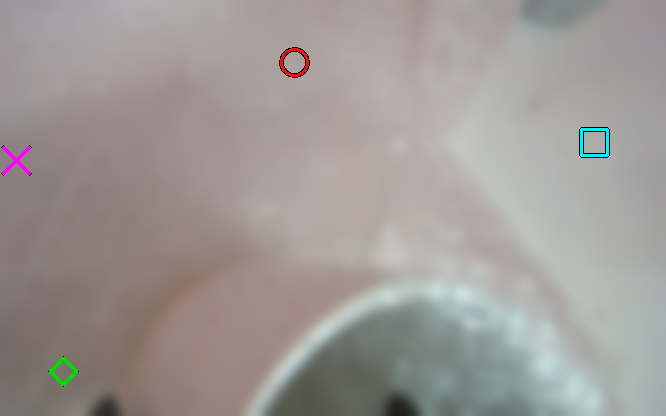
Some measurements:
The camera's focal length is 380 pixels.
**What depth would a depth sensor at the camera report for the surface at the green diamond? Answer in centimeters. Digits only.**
10.9

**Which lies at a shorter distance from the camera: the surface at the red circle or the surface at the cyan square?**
surface at the red circle

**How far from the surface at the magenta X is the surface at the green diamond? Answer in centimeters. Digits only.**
6.7

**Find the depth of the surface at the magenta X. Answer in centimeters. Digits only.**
10.4

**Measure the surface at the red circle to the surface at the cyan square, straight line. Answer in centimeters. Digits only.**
23.4

